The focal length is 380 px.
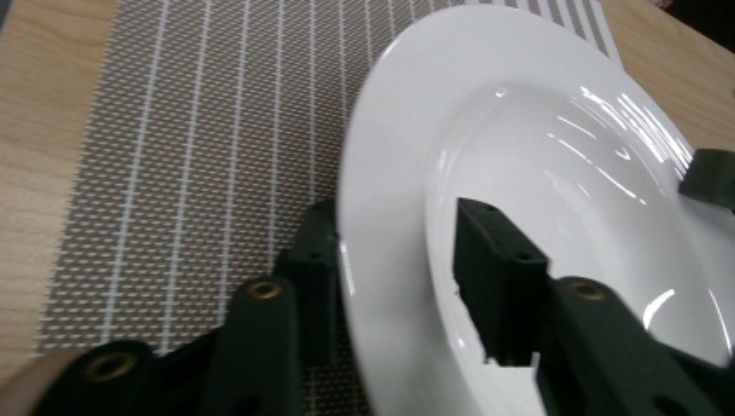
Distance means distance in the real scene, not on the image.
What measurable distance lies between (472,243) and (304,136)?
0.074 m

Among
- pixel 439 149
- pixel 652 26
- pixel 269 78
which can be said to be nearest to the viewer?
pixel 439 149

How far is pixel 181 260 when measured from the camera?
0.102 metres

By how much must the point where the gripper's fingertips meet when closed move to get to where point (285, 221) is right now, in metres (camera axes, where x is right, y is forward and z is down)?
(-0.036, 0.006, -0.003)

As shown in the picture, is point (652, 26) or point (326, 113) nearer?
point (326, 113)

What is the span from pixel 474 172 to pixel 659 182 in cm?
10.2

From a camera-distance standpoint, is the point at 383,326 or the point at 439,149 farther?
the point at 439,149

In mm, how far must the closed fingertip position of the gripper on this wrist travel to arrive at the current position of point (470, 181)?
44

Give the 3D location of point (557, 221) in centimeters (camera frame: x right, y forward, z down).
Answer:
(8.5, 16.9, 0.6)

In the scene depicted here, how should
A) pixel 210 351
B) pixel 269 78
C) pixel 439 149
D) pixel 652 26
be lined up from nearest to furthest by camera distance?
1. pixel 210 351
2. pixel 439 149
3. pixel 269 78
4. pixel 652 26

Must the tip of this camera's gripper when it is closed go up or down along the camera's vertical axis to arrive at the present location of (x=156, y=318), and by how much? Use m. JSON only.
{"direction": "down", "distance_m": 0.021}

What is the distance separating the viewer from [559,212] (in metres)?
0.170

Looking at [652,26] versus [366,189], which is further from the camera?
[652,26]

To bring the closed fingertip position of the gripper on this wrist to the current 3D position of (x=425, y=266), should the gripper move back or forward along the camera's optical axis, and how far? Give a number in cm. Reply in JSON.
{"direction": "back", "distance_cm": 2.9}

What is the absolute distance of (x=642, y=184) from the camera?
0.579ft

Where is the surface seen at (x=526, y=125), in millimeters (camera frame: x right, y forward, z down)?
(68, 162, -36)

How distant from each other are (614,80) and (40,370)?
0.227 m

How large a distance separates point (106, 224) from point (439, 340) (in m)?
0.088

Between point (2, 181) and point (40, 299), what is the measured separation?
31 mm

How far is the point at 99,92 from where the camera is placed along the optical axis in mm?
107

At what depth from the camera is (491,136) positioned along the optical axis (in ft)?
0.500

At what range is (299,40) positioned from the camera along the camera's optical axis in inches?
5.69

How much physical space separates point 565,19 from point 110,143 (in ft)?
0.920

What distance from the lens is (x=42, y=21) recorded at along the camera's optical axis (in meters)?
0.107

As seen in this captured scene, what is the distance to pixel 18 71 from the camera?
10.0 centimetres

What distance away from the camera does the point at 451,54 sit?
129 mm

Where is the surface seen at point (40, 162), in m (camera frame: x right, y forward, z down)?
(-0.084, 0.096, -0.012)
